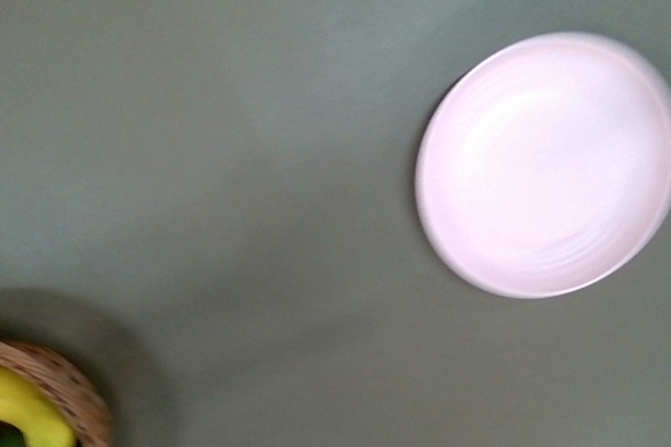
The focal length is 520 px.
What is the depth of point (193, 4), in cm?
38.7
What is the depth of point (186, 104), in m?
0.41
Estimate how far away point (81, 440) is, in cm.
43.8
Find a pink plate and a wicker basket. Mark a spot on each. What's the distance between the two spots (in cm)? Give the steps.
Pink plate: pixel (551, 154), depth ≈ 40.8 cm
Wicker basket: pixel (35, 363), depth ≈ 40.3 cm
Difference across the image ≈ 43.4 cm
Depth difference = 40.8 - 40.3 = 0.5 cm
Straight-line distance = sqrt(difference across the image^2 + depth difference^2) = sqrt(43.4^2 + 0.5^2) = 43.4 cm
